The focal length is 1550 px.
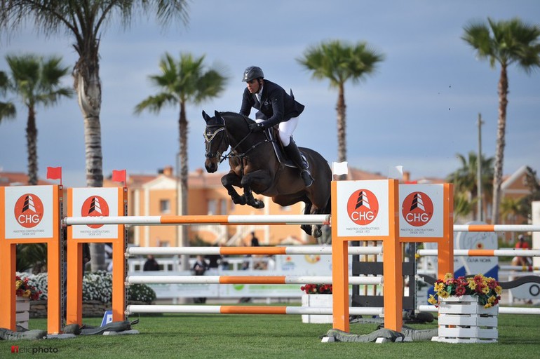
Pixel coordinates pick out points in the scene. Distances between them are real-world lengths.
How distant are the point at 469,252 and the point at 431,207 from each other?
203cm

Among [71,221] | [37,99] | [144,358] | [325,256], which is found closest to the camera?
[144,358]

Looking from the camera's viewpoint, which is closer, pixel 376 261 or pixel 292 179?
pixel 292 179

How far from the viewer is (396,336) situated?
13.4 metres

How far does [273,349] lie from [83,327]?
11.0 feet

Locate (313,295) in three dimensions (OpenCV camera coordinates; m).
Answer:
(0.55, 1.45, 19.37)

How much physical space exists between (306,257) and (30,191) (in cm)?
2490

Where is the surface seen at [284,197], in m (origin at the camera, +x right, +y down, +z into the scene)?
(0.16, 0.20, 17.48)

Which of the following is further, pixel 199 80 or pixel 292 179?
pixel 199 80

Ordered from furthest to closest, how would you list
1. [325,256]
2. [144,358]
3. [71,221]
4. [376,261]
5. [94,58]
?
[325,256] → [94,58] → [376,261] → [71,221] → [144,358]

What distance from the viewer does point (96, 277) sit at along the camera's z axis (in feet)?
82.5

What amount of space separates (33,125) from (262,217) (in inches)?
1699

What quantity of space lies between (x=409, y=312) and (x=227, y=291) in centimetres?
1975

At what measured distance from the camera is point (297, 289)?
3697 centimetres

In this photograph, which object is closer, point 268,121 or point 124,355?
point 124,355

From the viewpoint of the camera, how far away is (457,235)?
28406 millimetres

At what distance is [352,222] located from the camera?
1355 centimetres

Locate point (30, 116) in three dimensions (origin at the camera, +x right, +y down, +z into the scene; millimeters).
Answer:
(-8681, -2301, 56187)

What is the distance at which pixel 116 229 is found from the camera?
1591cm

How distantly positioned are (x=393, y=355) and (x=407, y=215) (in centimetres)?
398

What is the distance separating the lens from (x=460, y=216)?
63.6 meters

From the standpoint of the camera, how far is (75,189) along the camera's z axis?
52.3 ft

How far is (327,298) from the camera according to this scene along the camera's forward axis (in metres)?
19.2
